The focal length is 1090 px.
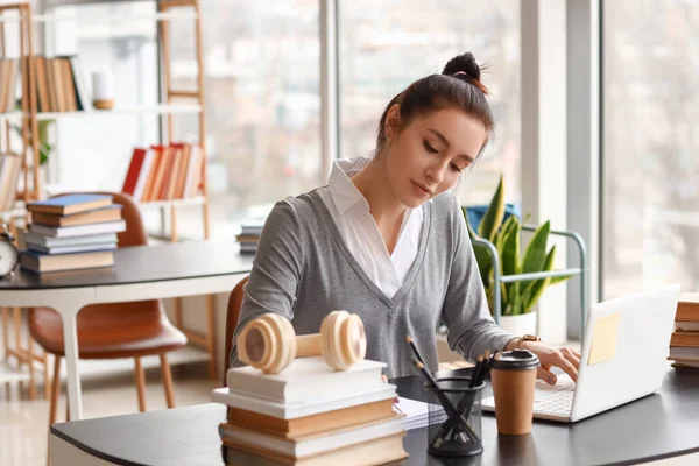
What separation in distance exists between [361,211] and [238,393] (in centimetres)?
69

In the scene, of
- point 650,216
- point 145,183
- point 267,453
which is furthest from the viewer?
point 145,183

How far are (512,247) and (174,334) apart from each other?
1156mm

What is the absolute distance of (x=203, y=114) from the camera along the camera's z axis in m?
4.93

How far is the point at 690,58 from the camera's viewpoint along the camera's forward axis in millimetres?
3143

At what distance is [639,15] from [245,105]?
7.79 feet

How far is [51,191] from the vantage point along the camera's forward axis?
493 centimetres

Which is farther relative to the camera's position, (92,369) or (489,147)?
(92,369)

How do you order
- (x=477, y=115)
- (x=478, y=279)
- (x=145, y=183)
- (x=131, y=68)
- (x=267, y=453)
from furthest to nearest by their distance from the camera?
1. (x=131, y=68)
2. (x=145, y=183)
3. (x=478, y=279)
4. (x=477, y=115)
5. (x=267, y=453)

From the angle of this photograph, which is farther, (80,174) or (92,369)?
(80,174)

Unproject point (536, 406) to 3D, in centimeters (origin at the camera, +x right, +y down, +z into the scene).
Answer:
(28, 26, 165)

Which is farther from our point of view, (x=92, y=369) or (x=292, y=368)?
(x=92, y=369)

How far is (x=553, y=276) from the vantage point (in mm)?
3172

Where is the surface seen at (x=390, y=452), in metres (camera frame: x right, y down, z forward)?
(0.05, 0.28, 1.37)

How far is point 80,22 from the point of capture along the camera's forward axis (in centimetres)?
605

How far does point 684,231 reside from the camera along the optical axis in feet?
10.6

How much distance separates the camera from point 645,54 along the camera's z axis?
3.29 meters

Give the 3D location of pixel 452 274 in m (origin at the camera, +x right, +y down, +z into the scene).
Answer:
(0.20, 0.08, 2.10)

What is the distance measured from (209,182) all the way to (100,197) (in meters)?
2.06

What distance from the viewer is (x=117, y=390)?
4688 mm

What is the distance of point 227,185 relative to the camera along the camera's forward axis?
17.6 feet

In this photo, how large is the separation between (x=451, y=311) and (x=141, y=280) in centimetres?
121

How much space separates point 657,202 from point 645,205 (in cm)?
5
